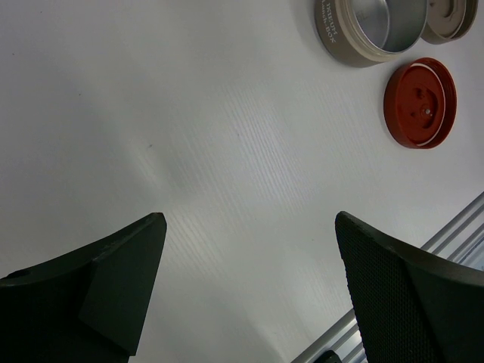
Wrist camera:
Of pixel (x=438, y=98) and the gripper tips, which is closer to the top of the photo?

Pixel (x=438, y=98).

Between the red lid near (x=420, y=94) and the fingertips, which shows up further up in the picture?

The red lid near (x=420, y=94).

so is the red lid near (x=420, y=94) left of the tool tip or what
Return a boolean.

false

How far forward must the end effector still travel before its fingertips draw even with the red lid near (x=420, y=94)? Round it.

Approx. 26 cm.

